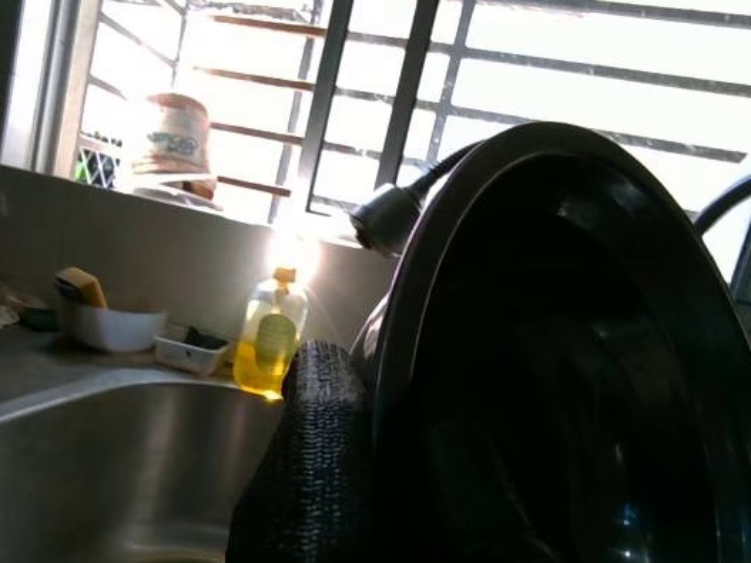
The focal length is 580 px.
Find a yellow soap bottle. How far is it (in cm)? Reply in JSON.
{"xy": [277, 308], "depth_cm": 66.0}
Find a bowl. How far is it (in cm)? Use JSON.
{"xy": [103, 329], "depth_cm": 65.8}
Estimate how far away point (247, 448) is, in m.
0.66
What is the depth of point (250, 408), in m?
0.66
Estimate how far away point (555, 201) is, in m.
0.15
